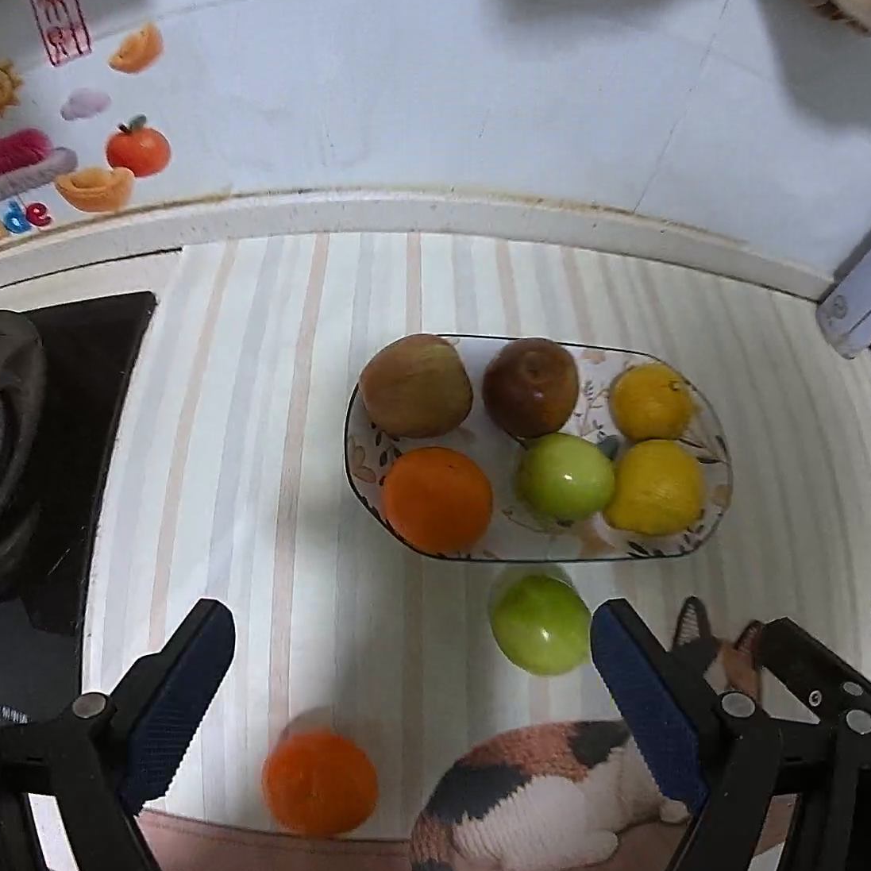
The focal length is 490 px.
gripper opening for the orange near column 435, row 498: 62 millimetres
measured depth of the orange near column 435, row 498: 259 millimetres
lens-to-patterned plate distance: 301 millimetres
